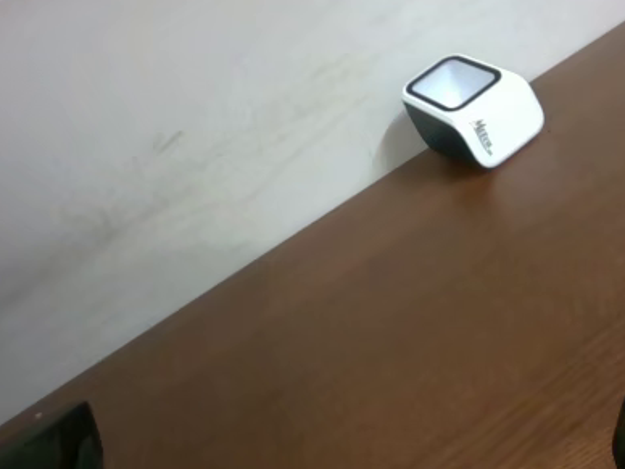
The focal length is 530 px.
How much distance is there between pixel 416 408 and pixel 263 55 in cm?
40.8

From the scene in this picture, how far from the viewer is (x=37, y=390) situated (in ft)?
2.219

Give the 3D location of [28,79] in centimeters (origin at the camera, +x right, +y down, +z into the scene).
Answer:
(-28.2, -15.4, 54.9)

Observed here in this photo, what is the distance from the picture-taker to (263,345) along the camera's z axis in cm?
48.6

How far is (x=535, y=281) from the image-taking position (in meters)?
0.352

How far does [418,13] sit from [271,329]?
379 mm

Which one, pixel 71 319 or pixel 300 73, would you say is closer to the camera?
pixel 300 73

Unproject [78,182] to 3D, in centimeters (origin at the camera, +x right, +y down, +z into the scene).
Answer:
(-25.2, -5.6, 59.3)

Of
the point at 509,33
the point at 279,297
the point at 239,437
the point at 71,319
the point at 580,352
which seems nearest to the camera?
the point at 580,352

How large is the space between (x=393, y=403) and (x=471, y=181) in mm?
264

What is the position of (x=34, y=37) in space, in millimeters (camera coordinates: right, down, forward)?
(-270, -192, 537)

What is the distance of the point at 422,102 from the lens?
53.0cm

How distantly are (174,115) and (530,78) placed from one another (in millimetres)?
423

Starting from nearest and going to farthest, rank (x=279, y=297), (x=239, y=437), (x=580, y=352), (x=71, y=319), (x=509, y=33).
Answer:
(x=580, y=352) < (x=239, y=437) < (x=279, y=297) < (x=509, y=33) < (x=71, y=319)

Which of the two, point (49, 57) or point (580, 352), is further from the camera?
point (49, 57)

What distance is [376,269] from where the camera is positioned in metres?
0.481

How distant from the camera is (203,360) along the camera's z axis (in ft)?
1.725

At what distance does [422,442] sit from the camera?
30.1 centimetres

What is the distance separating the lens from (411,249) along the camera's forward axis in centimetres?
47.5

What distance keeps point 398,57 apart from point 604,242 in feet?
1.114

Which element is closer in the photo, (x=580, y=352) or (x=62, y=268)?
(x=580, y=352)

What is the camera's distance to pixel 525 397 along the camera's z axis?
28.4cm

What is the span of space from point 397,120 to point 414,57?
0.074m
